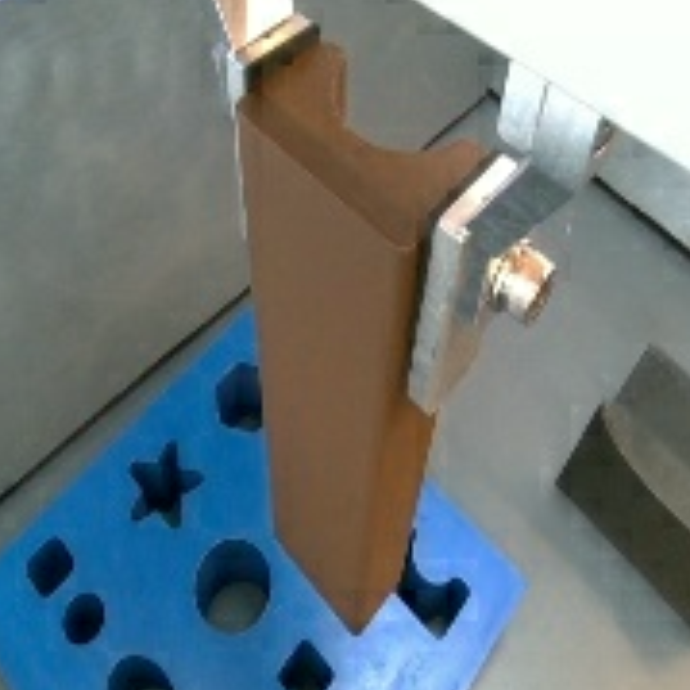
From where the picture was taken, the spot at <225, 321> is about 48 centimetres away.
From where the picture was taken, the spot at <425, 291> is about 12 centimetres away.
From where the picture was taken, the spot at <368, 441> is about 15 centimetres away.
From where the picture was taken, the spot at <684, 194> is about 57 centimetres away.
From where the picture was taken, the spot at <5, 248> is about 39 centimetres away.
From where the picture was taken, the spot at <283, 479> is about 20 centimetres away.
